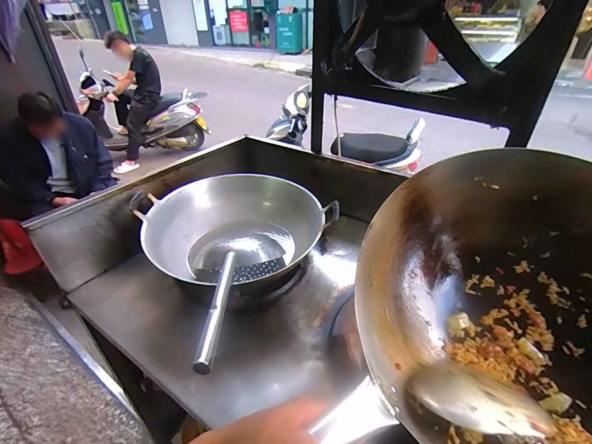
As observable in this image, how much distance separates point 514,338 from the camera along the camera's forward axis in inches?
15.62

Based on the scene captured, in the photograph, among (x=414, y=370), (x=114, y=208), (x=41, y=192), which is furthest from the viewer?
(x=41, y=192)

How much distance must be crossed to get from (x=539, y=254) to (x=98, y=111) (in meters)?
2.847

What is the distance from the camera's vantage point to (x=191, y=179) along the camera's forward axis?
83.0 centimetres

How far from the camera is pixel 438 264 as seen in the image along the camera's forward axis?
17.15 inches

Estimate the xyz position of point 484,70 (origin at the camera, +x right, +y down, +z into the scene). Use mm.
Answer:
(330, -265, 557)

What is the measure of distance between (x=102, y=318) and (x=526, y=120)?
3.031ft

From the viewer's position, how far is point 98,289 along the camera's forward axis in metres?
0.699

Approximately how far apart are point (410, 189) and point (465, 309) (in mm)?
177

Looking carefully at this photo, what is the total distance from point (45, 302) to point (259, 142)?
1.650m

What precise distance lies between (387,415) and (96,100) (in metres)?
2.769

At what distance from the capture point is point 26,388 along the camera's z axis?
1.215 m

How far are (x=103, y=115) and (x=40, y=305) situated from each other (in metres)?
1.518

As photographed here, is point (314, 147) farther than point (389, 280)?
Yes

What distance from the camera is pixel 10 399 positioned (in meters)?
1.174

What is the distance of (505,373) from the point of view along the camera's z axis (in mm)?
379

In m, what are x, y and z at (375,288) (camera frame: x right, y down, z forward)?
(0.097, 0.081, 0.387)

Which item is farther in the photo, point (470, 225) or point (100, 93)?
point (100, 93)

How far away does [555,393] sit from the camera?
35.8 cm

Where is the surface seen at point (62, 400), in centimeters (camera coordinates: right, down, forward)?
(-87.7, 67.1, 119.3)

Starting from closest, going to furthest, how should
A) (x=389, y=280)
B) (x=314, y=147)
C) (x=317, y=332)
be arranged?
(x=389, y=280) < (x=317, y=332) < (x=314, y=147)

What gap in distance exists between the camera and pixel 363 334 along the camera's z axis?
0.347 meters

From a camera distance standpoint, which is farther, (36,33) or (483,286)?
(36,33)
